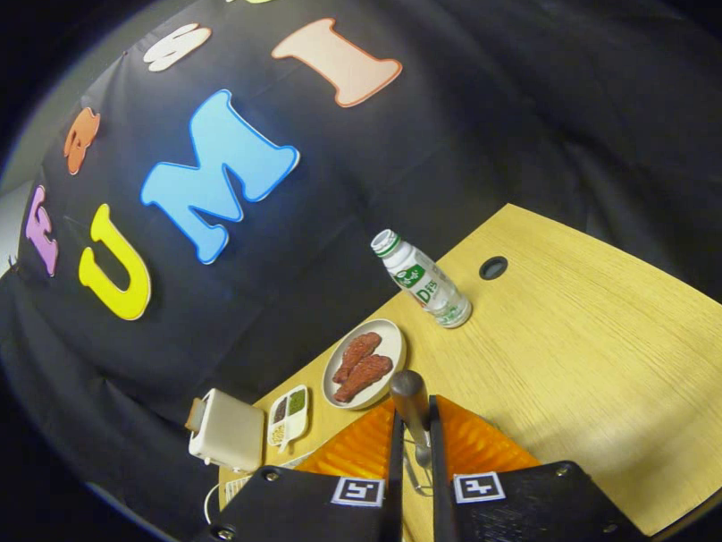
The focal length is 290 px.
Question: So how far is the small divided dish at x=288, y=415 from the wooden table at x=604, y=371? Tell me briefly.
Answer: I'd say 24.7 in.

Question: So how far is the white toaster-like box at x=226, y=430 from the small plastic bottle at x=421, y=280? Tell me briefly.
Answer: I'd say 23.6 in.

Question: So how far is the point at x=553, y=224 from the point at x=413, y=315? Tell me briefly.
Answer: I'd say 14.0 in.

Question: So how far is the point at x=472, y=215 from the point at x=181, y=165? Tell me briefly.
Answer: I'd say 28.4 in.

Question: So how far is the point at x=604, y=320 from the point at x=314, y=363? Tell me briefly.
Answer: I'd say 26.3 in.

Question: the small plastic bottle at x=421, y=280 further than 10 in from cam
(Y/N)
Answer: Y.

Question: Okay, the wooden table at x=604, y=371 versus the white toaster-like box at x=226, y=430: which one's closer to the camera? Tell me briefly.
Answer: Closer: the wooden table

